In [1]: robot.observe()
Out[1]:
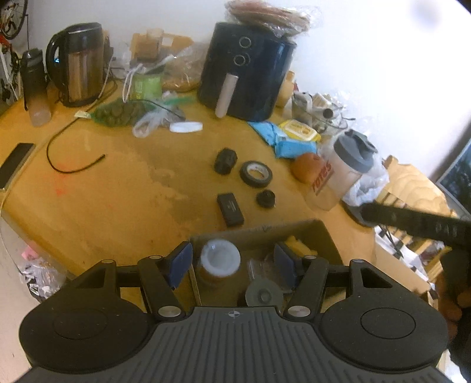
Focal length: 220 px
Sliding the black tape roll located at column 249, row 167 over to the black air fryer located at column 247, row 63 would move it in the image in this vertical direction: up.
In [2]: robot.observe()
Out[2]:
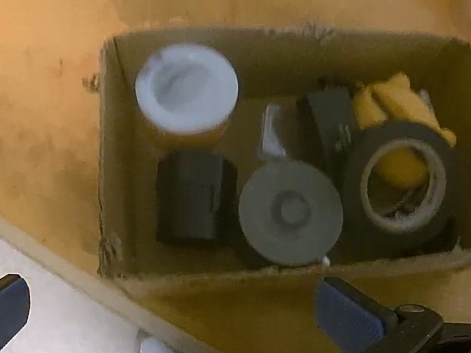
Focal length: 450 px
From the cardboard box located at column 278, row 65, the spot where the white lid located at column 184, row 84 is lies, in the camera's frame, 58 millimeters to the left, 18 millimeters down and 25 millimeters back.
